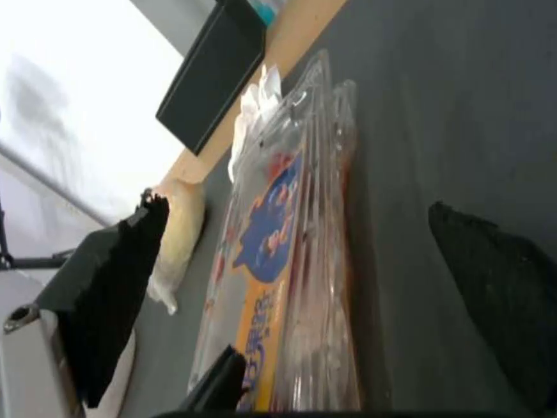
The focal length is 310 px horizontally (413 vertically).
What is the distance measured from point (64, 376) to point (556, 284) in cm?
11.1

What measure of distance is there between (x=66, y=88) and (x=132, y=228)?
0.820m

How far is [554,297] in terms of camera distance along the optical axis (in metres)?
0.073

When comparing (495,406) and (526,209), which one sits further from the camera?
(526,209)

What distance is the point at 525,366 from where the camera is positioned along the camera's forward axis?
0.081 meters

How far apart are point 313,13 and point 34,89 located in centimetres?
72.1

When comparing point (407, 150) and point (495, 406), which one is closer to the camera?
point (495, 406)

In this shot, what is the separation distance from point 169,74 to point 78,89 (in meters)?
0.239

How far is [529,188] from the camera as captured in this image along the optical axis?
12.6 centimetres

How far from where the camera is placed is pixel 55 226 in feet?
3.095

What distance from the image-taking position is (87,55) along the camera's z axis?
0.687m

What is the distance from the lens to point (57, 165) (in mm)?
873

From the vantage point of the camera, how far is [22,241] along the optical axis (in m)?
1.012

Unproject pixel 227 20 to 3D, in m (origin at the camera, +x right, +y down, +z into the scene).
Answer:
(-0.080, -0.223, 0.491)

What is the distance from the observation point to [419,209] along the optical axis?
161 mm

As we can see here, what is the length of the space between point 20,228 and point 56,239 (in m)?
0.129

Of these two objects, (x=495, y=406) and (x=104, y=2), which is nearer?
(x=495, y=406)

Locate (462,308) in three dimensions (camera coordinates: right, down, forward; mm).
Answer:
(73, 30, 126)

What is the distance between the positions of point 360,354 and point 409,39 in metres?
0.173

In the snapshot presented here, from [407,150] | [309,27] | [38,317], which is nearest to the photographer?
[38,317]

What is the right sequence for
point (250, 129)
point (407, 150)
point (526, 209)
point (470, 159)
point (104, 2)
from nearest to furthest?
1. point (526, 209)
2. point (470, 159)
3. point (407, 150)
4. point (250, 129)
5. point (104, 2)

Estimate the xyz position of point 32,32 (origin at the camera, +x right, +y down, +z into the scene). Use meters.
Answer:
(-0.537, -0.288, 0.667)

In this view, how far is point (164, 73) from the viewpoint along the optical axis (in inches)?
27.48
